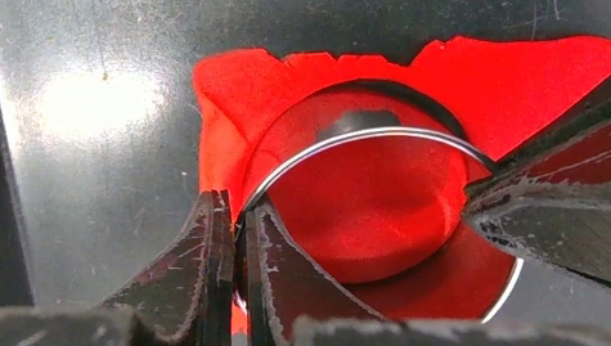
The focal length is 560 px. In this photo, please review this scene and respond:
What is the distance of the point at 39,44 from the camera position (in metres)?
0.141

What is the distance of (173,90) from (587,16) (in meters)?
0.112

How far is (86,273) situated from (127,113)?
0.189ft

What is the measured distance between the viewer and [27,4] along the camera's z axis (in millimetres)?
136

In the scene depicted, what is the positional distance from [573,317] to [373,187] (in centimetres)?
8.9

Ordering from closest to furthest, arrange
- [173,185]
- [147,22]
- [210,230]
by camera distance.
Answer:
[210,230] < [147,22] < [173,185]

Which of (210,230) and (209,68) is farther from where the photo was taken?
(209,68)

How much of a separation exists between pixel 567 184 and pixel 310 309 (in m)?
0.046

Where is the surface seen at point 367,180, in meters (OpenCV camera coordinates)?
(0.017, 0.002, 0.161)

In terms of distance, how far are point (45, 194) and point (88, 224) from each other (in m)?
0.016

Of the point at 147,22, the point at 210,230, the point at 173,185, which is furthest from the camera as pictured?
the point at 173,185

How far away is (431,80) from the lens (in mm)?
153

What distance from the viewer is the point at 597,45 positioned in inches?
6.01

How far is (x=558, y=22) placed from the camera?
150mm

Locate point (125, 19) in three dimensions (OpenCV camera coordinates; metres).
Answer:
(-0.047, -0.040, 0.140)

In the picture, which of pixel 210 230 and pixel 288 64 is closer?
pixel 210 230

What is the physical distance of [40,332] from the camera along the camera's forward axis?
3.3cm

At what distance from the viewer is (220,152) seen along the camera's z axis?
0.157 metres

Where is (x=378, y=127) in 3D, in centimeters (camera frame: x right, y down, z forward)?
(1.7, -1.1, 13.6)

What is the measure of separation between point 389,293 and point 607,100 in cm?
8.7

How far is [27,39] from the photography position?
0.140 metres

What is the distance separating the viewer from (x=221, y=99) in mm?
151
